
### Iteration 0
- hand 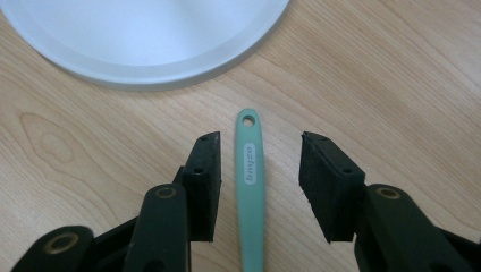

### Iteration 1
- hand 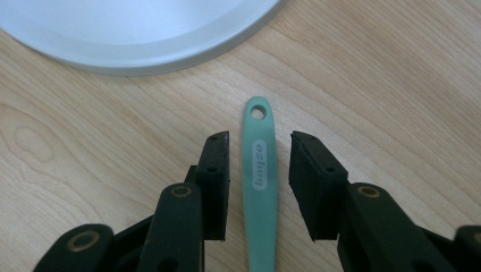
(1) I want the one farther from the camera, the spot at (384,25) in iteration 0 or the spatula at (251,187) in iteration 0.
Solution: the spot at (384,25) in iteration 0
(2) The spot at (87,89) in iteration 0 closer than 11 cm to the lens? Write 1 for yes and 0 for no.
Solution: 0
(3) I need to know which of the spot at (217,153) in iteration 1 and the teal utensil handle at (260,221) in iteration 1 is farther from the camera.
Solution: the teal utensil handle at (260,221) in iteration 1
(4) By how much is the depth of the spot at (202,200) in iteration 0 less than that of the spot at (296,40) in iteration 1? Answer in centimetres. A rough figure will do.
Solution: 6 cm
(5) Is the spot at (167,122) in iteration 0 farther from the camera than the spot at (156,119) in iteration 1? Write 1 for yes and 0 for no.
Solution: 1
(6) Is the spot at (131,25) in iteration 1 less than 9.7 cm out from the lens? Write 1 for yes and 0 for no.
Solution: 0
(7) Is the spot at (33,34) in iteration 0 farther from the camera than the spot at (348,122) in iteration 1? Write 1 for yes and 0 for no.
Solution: 1
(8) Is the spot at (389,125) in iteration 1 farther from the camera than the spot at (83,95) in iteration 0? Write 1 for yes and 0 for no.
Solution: 0
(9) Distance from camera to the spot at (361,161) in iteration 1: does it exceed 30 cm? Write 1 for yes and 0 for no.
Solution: 0
